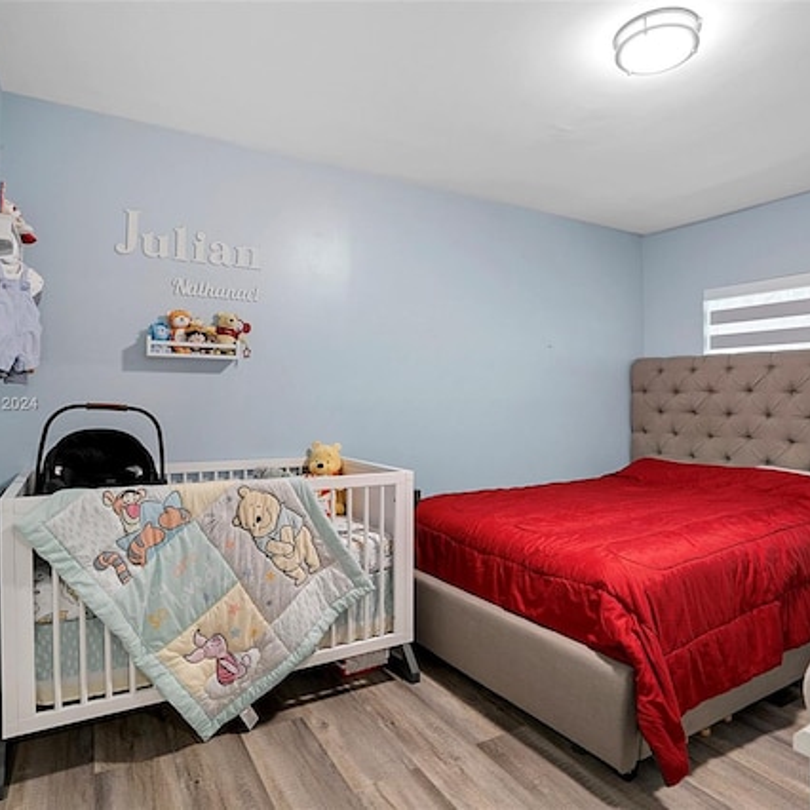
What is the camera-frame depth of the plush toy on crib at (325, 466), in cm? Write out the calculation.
Edge pixels: (323, 443), (329, 514)
Actual size across the line of sight ≈ 31.9 cm
Size in the image = √((329 - 323)² + (514 - 443)²) = 71 px
Focal length ≈ 590 px
Distance from the camera = focal length · actual size / size in the image = 590 · 31.9 / 71 = 265.1 cm
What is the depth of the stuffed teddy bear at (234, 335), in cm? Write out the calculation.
Edge pixels: (232, 313), (232, 355)
Actual size across the line of sight ≈ 18.0 cm
Size in the image = 355 - 313 = 42 px
Distance from the camera = focal length · actual size / size in the image = 590 · 18.0 / 42 = 252.9 cm
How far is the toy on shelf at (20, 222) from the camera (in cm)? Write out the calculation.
Edge pixels: (3, 200), (34, 244)
Actual size across the line of sight ≈ 17.8 cm
Size in the image = √((34 - 3)² + (244 - 200)²) = 54 px
Distance from the camera = focal length · actual size / size in the image = 590 · 17.8 / 54 = 194.5 cm
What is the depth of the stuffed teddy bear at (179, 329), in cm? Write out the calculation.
Edge pixels: (179, 309), (179, 353)
Actual size across the line of sight ≈ 18.1 cm
Size in the image = 353 - 309 = 44 px
Distance from the camera = focal length · actual size / size in the image = 590 · 18.1 / 44 = 242.7 cm
